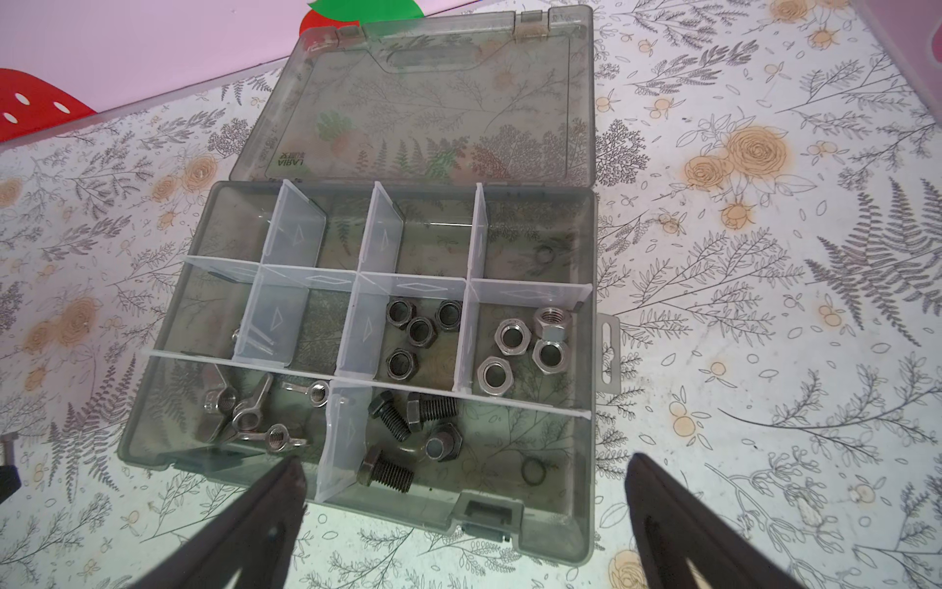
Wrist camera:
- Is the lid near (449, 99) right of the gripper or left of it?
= left
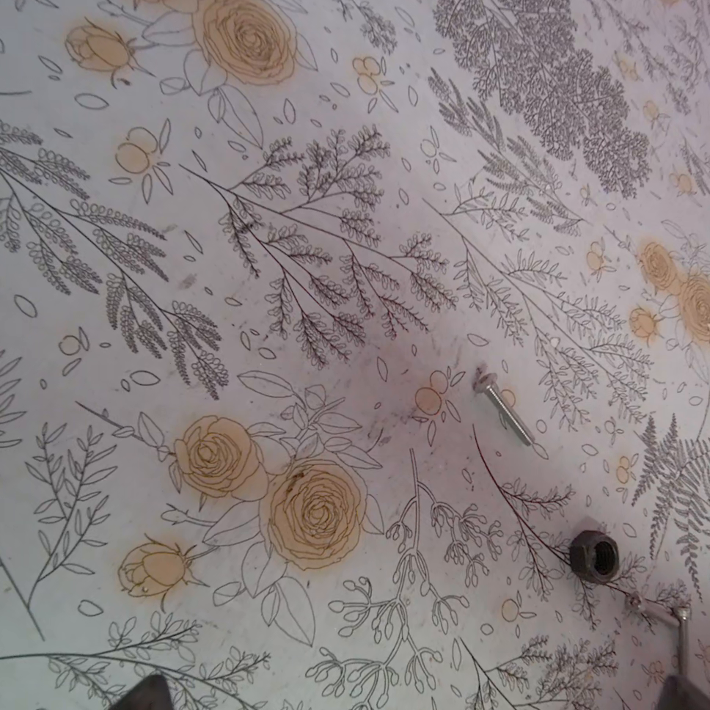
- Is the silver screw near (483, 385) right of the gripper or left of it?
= right
